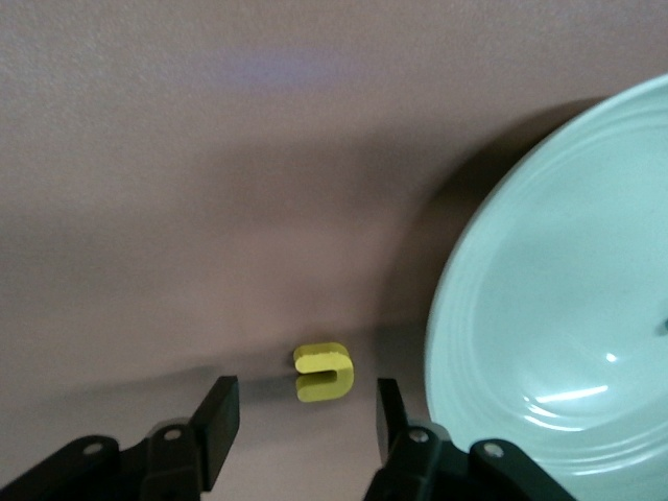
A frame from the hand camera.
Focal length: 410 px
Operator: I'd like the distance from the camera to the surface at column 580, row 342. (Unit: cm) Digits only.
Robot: 18.1
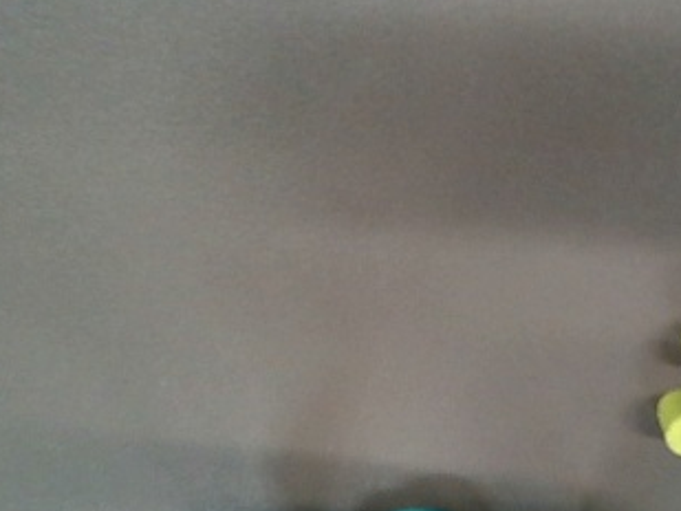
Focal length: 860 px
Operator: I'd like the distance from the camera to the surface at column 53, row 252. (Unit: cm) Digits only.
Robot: 14.9
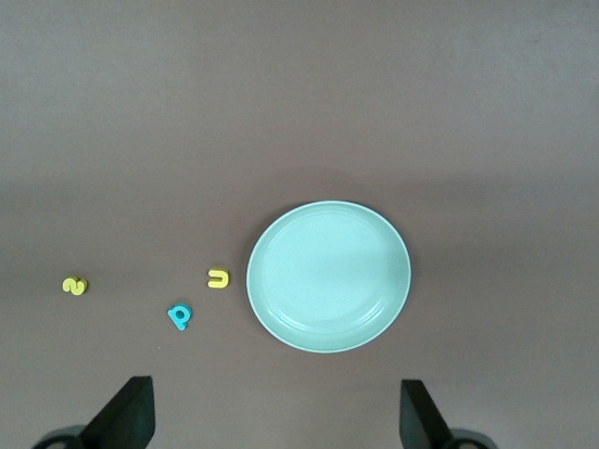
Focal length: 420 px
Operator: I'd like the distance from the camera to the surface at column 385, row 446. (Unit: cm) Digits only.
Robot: 59.8
